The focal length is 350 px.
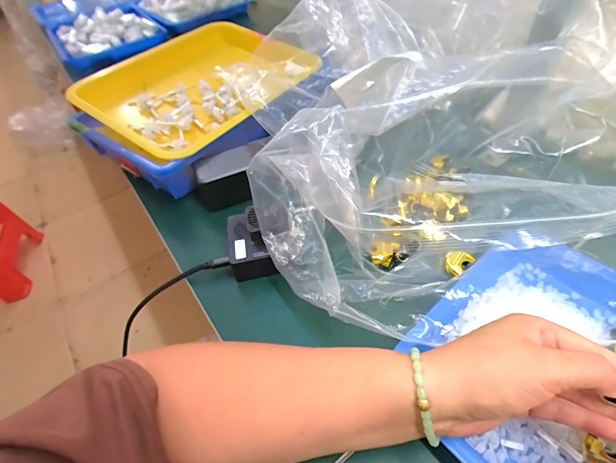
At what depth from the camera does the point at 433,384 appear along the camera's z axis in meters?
0.208

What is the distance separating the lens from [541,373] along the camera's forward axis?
0.631 feet

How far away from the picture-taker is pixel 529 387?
0.191 m

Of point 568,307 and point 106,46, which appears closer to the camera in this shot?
point 568,307

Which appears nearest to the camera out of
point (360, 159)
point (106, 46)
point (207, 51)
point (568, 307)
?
point (568, 307)

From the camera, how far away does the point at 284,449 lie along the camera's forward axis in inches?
8.97

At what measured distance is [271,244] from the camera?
34.3 cm

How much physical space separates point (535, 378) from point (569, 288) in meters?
0.184

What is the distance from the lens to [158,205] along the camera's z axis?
1.578ft

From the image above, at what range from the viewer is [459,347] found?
0.726 ft

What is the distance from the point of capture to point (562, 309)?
0.312 meters

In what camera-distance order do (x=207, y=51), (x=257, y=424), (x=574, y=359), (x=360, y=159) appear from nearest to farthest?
(x=574, y=359)
(x=257, y=424)
(x=360, y=159)
(x=207, y=51)

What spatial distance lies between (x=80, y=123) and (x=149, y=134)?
4.83 inches

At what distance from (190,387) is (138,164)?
0.320 m

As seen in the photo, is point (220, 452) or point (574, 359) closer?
point (574, 359)

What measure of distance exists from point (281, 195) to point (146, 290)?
4.067 ft

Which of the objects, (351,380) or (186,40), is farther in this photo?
(186,40)

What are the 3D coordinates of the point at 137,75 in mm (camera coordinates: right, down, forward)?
(-273, -250, 558)

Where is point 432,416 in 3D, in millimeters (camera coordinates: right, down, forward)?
(74, 111, 209)

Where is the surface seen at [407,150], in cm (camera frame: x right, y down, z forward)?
(13.7, -11.2, 47.9)

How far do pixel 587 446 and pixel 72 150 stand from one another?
228.1 centimetres

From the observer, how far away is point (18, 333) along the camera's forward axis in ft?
4.411

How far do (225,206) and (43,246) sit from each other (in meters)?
1.362
